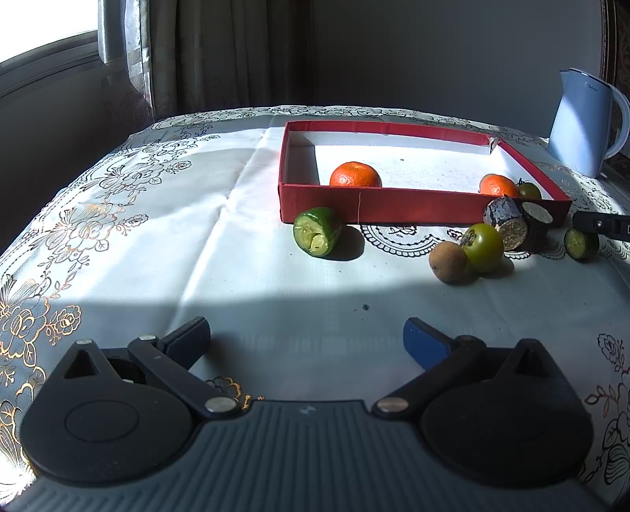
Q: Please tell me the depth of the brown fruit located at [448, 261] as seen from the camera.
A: about 0.169 m
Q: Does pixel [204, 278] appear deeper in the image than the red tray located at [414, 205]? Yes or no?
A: no
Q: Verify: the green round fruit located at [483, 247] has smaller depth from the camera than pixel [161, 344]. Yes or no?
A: no
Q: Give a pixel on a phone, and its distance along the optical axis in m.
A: no phone in view
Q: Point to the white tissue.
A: not in view
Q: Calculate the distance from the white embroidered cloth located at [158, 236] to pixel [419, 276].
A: about 0.200 m
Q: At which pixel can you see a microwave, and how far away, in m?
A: not in frame
